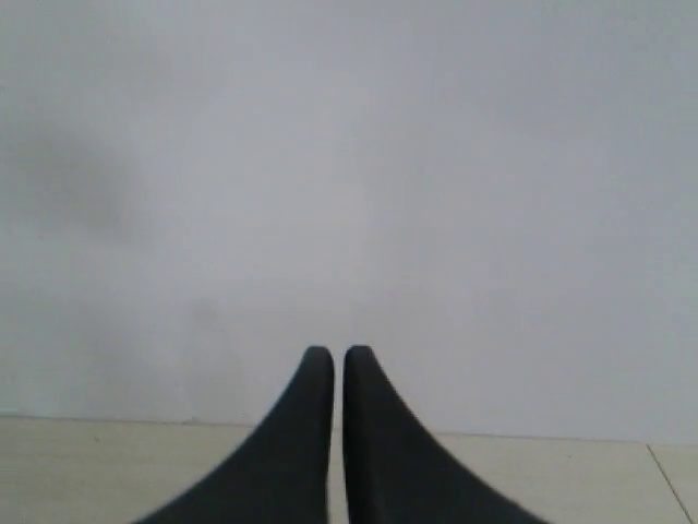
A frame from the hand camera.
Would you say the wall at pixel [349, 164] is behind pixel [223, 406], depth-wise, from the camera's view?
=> no
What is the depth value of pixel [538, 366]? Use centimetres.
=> 64.2 centimetres
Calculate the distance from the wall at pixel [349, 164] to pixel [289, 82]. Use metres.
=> 0.094 metres
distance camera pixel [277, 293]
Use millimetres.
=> 594 millimetres
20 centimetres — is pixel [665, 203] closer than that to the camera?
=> no
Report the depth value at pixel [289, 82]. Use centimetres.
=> 48.0 centimetres
